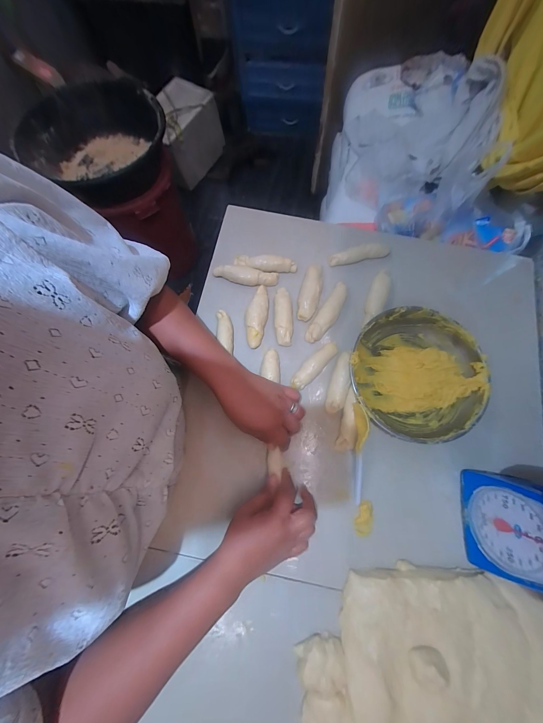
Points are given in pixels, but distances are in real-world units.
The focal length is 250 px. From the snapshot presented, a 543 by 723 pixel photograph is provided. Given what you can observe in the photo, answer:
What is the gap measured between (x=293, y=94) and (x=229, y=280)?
1845 millimetres

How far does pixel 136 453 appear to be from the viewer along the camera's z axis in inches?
9.75

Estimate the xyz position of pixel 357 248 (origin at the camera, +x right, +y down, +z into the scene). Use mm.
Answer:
(155, -204, 455)

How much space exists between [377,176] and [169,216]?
1164 mm

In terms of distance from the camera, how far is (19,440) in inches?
6.70

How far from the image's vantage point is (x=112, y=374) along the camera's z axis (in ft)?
0.759

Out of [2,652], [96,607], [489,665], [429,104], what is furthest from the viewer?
[429,104]

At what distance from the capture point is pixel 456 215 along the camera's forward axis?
0.469 m

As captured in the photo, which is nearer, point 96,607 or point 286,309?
point 96,607

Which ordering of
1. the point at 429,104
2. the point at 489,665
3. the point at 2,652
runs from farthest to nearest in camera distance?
the point at 429,104
the point at 489,665
the point at 2,652

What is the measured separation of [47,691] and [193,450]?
0.249 m

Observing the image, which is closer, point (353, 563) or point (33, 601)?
point (33, 601)

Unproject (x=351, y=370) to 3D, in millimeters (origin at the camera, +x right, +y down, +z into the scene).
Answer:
(119, 13, 376)

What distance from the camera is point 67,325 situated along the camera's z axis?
0.211 meters

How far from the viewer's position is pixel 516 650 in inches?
12.33

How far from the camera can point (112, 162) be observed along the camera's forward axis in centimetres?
109.6

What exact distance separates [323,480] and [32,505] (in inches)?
13.05

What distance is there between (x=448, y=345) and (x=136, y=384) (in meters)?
0.461

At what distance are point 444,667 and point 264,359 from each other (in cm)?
43.6

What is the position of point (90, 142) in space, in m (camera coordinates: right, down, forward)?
(-0.791, -0.962, 1.107)

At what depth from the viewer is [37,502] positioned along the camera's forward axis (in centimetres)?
17.3

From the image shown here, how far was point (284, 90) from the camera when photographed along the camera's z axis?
1550 mm
